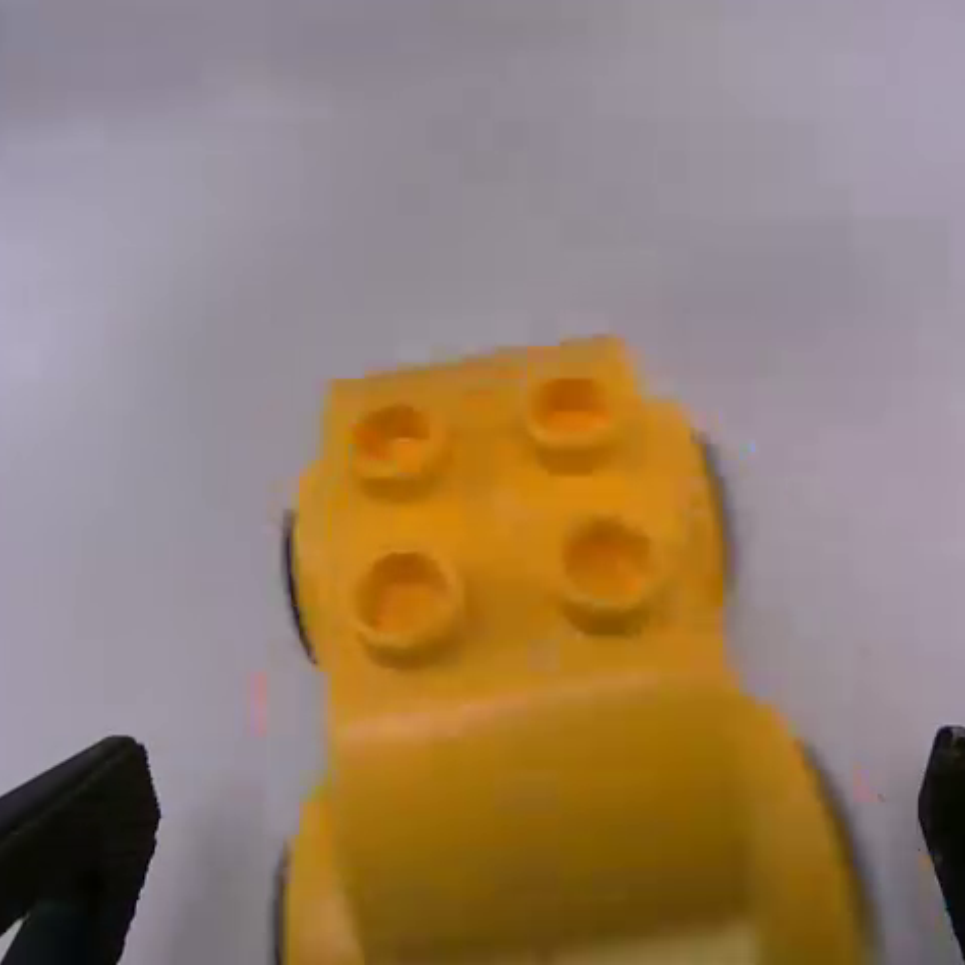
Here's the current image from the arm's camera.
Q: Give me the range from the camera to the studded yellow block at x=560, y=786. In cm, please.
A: 6.6 cm
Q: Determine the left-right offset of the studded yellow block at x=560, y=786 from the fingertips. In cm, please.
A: right by 0.2 cm
